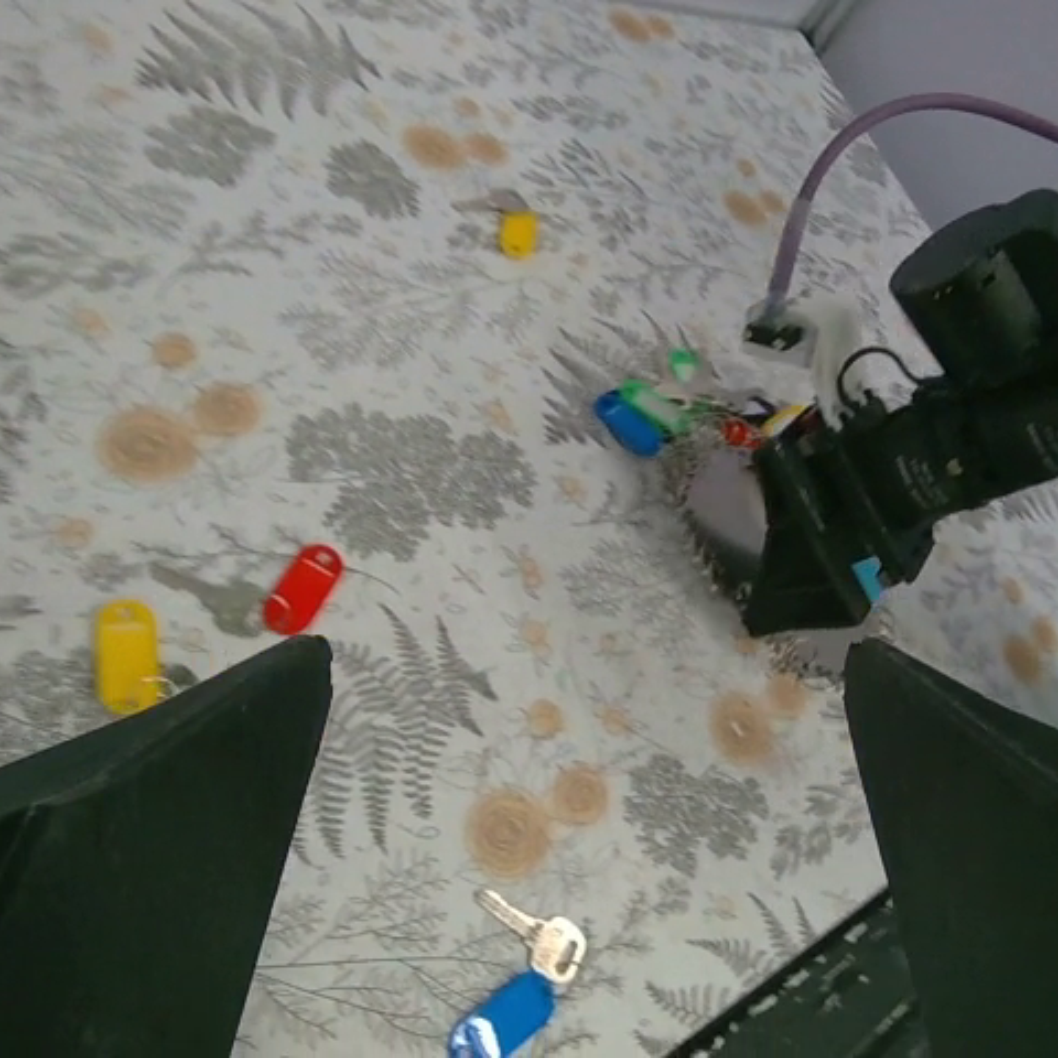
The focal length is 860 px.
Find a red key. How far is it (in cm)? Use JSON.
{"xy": [311, 578], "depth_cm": 38.4}
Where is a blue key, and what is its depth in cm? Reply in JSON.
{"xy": [516, 1012], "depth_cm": 34.3}
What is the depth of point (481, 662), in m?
0.41
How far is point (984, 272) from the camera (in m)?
0.32
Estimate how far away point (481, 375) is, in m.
0.49
